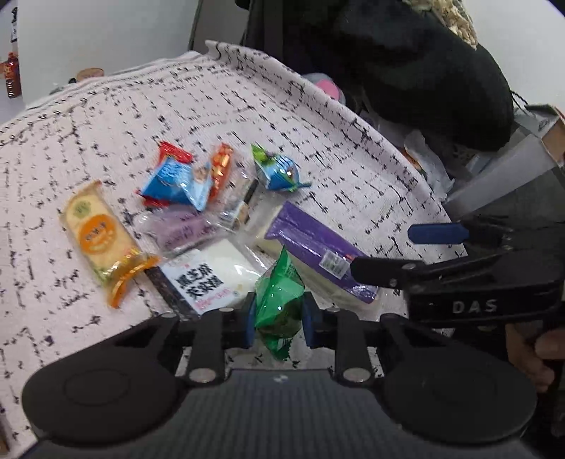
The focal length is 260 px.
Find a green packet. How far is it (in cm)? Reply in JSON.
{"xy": [279, 300], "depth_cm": 12.2}
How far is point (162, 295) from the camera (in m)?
0.15
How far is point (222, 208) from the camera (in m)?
0.20
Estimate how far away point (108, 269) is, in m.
0.14
